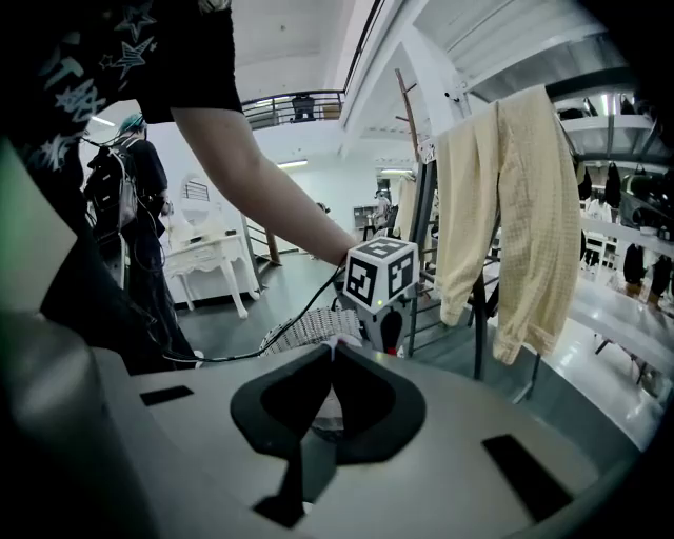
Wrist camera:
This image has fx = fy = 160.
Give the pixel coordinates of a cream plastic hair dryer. I can't answer that: there isn't a cream plastic hair dryer in the photo.
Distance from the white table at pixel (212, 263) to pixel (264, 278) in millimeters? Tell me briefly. approx 1292 mm
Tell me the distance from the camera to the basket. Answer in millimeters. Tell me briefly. Looks like 629 mm.
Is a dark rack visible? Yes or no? Yes.
